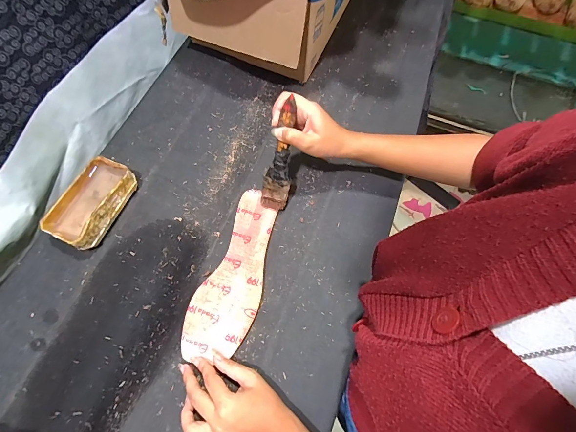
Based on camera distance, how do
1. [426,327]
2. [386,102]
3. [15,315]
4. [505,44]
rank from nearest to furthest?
[426,327]
[15,315]
[386,102]
[505,44]

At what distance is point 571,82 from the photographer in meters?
0.90

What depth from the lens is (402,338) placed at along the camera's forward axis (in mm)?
240

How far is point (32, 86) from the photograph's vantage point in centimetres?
53.3

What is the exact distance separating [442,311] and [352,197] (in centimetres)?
26.2

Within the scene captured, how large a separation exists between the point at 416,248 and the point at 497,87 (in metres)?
0.89

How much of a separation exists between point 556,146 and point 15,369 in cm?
59.8

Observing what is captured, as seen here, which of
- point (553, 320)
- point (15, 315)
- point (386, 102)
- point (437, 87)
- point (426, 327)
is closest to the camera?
point (553, 320)

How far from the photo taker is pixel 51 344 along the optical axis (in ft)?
1.25

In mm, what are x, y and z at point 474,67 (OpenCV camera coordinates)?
(571, -458, 925)

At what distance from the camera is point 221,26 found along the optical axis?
46.2 cm

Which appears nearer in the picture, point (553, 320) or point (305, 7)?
point (553, 320)

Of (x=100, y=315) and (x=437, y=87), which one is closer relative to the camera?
(x=100, y=315)

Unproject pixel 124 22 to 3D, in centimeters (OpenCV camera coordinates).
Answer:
(-36.3, -42.8, 64.5)

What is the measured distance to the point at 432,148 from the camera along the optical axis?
38.6 cm

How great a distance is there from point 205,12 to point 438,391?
1.798 feet

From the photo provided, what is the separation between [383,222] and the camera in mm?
447

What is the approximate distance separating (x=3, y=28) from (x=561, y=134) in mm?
741

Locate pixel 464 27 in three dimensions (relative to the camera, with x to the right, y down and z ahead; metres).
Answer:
(0.588, -0.632, 1.000)

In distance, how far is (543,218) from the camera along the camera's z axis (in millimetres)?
188

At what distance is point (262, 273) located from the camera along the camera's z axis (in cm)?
40.7

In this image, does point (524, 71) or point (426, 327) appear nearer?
point (426, 327)

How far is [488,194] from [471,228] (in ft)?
0.20
